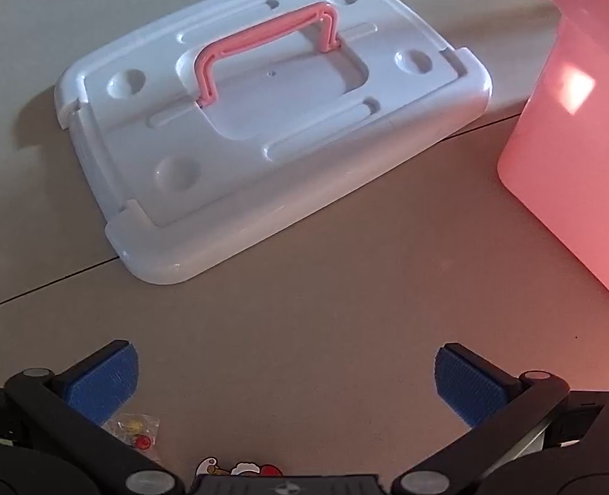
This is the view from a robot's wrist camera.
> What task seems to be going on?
The gripper seems to be about to handle a storage box and its lid, perhaps to pack or close it.
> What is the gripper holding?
The gripper isn't holding anything; its jaws are open and empty.
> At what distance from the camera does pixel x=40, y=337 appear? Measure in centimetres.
23.3 centimeters
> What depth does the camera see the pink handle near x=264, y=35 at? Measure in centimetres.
26.4 centimeters
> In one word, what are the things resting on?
Floor
